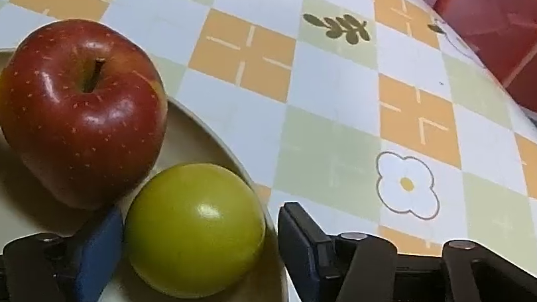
If the dark red apple at pixel (x=83, y=102) were pushed to the right in the image, would it end up nearer the photo's centre?
Yes

If a vertical line is drawn on the image halfway between the green apple at pixel (x=197, y=222) and the dark red apple at pixel (x=83, y=102), is the dark red apple at pixel (x=83, y=102) to its right or left?
Left

If a printer prints this photo starting from its top edge, which of the green apple at pixel (x=197, y=222) or the dark red apple at pixel (x=83, y=102) gets printed first?
The dark red apple

